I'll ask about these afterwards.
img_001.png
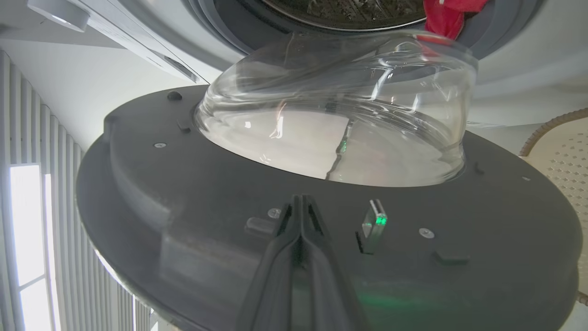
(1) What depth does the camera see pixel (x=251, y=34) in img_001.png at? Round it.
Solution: Around 31 cm
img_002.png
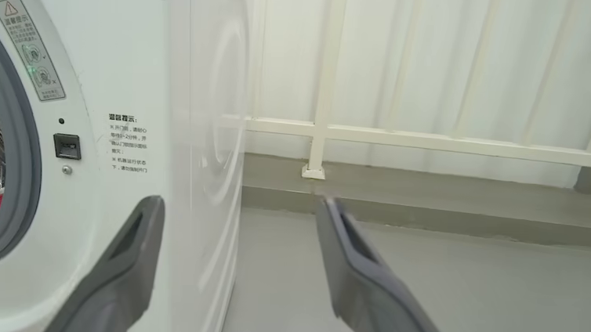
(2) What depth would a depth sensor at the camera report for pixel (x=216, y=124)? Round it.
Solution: Around 42 cm
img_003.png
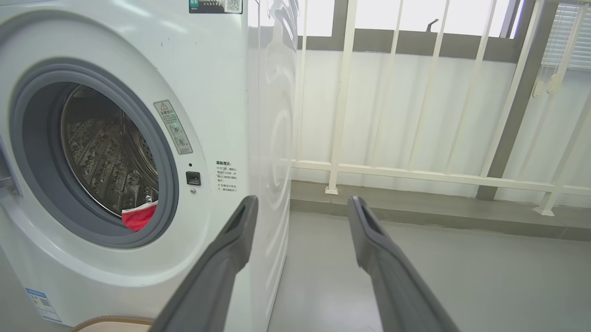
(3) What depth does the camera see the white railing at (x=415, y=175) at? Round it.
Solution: Around 114 cm
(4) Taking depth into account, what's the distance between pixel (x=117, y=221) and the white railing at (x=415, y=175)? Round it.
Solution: Around 120 cm
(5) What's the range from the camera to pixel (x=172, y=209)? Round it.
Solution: Around 39 cm
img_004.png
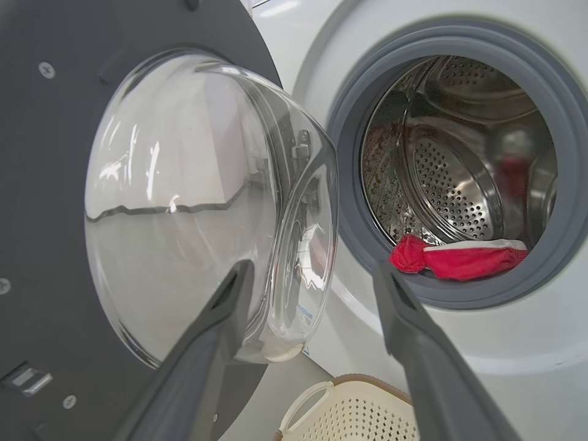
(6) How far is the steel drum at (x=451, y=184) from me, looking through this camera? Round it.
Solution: Around 69 cm
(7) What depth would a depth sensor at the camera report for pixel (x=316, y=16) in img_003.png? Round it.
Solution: Around 102 cm
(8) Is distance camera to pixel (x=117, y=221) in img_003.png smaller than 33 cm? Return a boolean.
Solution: False
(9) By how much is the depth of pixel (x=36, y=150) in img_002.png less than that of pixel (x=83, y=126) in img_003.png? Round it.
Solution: 28 cm
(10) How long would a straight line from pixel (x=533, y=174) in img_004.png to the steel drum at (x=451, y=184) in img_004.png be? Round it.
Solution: Around 16 cm
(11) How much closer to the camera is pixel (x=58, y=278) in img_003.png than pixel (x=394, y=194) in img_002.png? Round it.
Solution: 74 cm
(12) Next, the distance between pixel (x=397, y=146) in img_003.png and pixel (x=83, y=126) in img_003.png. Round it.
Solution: Around 126 cm
